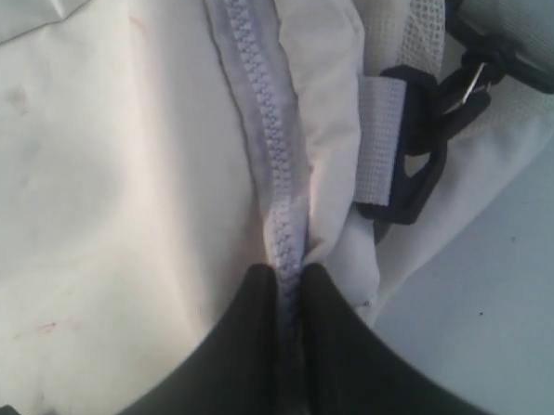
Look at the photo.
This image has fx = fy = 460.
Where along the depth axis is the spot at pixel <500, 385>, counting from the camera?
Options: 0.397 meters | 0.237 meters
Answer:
0.237 meters
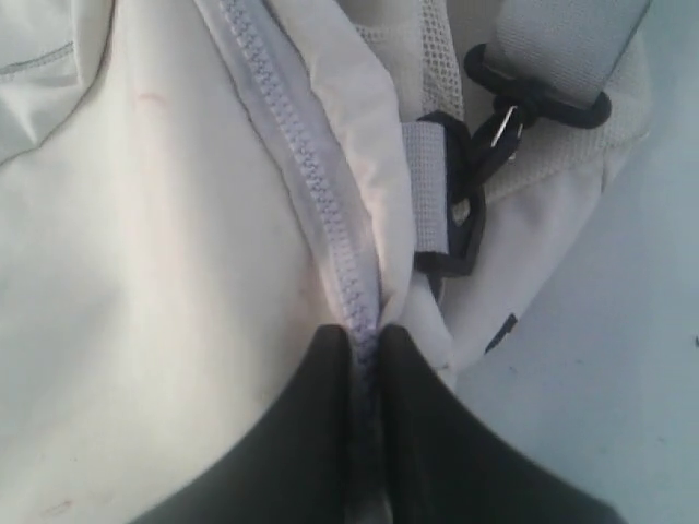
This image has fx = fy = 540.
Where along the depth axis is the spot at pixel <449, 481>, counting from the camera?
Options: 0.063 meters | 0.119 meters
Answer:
0.063 meters
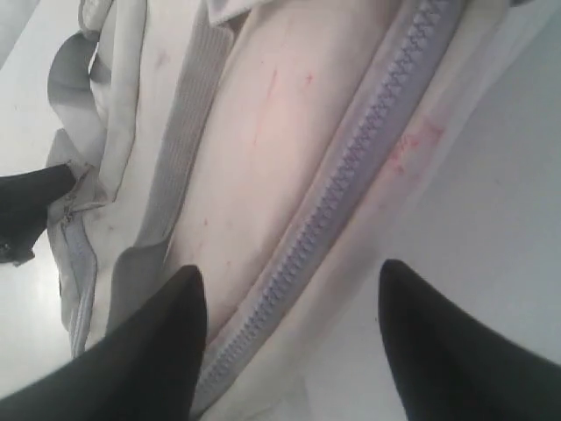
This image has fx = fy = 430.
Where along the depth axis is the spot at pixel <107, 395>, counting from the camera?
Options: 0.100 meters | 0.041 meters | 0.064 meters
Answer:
0.064 meters
